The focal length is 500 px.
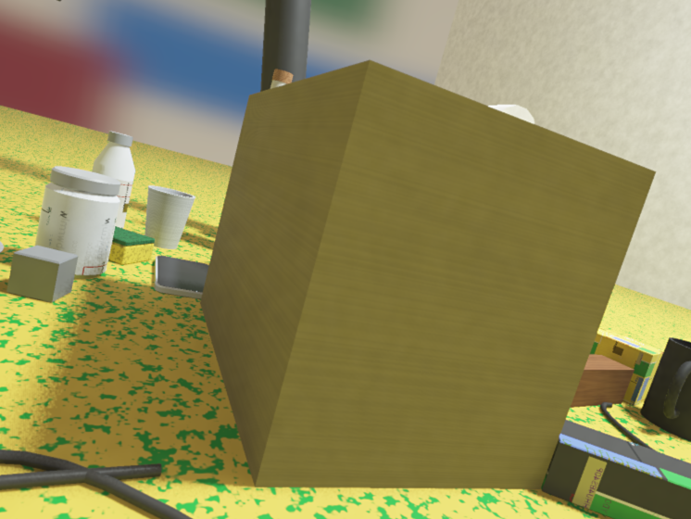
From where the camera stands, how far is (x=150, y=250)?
0.638 meters

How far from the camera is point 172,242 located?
737 mm

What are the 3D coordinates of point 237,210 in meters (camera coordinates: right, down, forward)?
(-0.095, -0.043, 0.443)

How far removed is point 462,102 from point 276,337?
0.157m

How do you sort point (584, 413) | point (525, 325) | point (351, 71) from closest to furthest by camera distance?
point (351, 71) → point (525, 325) → point (584, 413)

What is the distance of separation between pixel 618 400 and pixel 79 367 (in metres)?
0.562

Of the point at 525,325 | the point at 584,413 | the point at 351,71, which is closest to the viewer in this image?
the point at 351,71

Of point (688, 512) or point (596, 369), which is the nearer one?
point (688, 512)

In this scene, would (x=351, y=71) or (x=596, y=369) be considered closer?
(x=351, y=71)

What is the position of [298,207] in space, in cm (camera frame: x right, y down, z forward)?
(-2.6, -3.0, 28.5)

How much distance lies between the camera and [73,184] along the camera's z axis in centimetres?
47.8

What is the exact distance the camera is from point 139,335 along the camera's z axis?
0.411 meters

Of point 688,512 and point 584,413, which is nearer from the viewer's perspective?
point 688,512

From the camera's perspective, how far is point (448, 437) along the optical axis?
30.3cm

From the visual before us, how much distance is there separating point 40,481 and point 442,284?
0.211 metres

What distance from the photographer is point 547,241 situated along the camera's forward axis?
11.54 inches

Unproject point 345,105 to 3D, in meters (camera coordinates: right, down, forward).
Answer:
(0.000, -0.076, 0.248)

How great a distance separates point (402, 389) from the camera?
28.2 centimetres

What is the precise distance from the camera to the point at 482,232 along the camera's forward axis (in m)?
0.275

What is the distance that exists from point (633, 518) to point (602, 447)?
0.045m

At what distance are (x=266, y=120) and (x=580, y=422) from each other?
40.9cm

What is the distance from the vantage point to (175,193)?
76.8cm

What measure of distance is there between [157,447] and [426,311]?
16.3 cm
